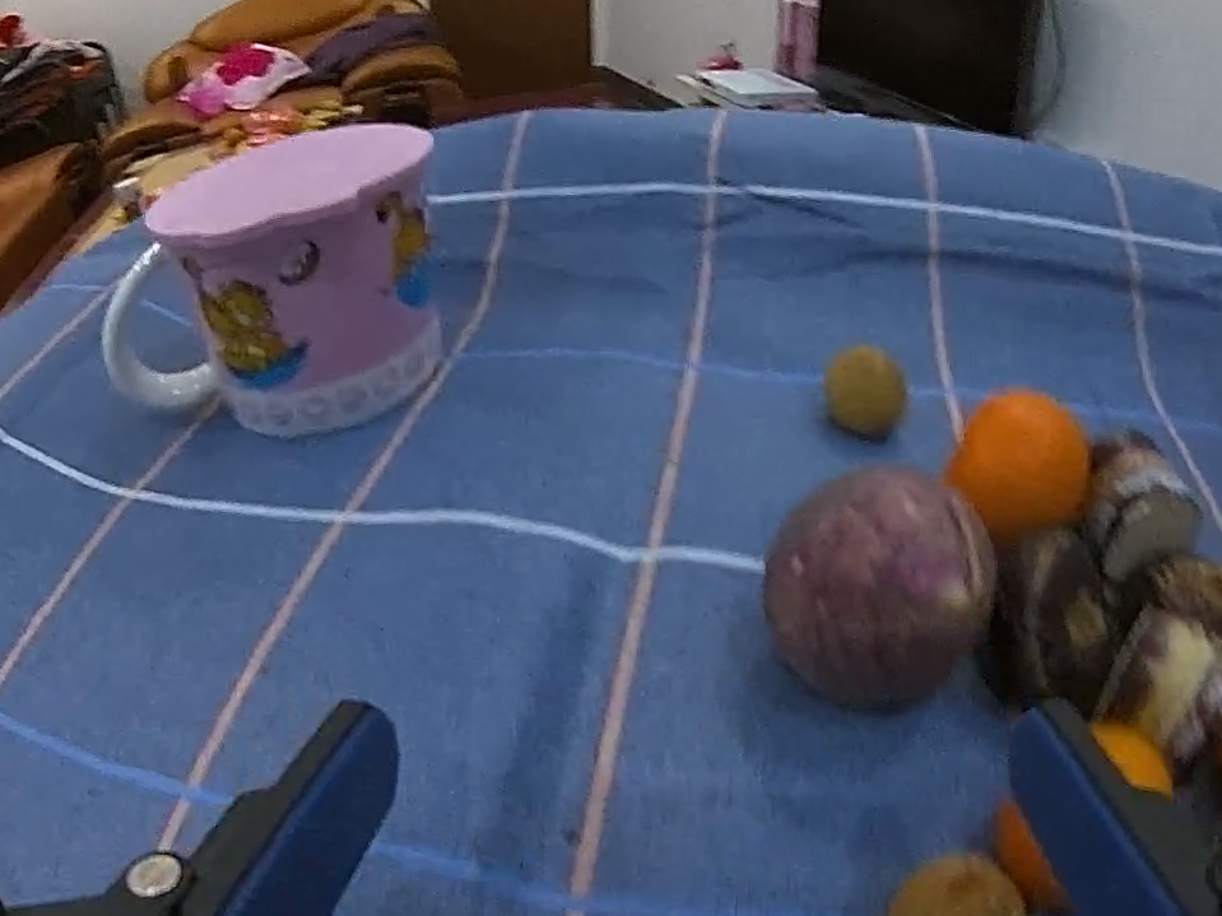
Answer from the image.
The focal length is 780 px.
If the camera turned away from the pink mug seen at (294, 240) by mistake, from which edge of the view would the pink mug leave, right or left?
left
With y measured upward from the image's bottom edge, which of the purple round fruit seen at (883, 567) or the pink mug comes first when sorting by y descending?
the pink mug
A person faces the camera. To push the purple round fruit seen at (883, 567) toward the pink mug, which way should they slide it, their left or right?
right
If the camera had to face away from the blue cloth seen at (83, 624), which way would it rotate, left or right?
right
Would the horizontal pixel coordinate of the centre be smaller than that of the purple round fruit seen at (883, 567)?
yes
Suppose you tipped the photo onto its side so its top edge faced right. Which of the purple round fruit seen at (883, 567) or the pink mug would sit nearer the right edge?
the pink mug
